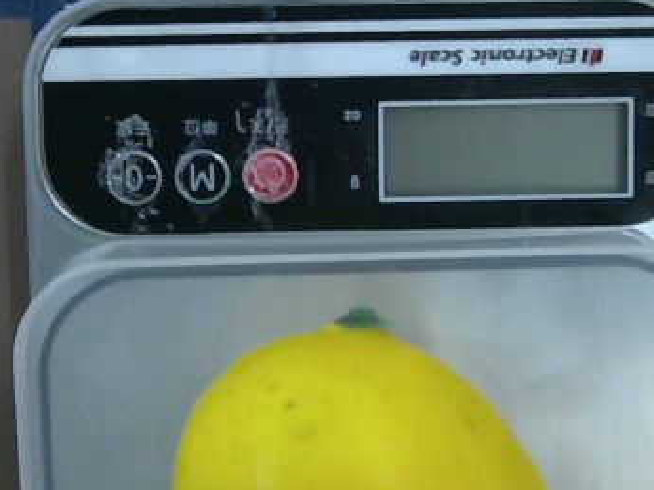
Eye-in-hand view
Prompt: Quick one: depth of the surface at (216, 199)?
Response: 18.8 centimeters

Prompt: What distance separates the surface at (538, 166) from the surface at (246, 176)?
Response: 6.2 centimeters

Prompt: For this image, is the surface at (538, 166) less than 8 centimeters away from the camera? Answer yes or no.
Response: No

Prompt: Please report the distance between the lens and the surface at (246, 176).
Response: 18.8 centimeters

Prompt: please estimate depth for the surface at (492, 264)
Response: 17.8 centimeters

